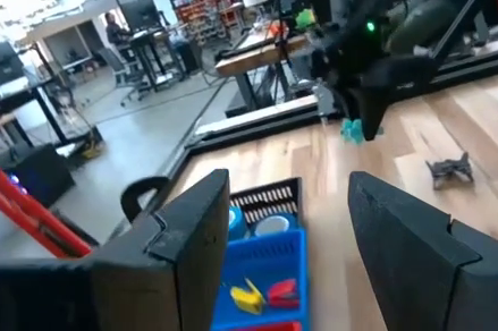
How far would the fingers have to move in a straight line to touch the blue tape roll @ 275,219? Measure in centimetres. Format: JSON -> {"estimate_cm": 39}
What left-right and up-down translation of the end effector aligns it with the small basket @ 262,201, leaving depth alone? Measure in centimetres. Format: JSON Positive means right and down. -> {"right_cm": -1, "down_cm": 22}
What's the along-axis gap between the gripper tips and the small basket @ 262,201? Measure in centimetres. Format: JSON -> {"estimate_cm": 36}
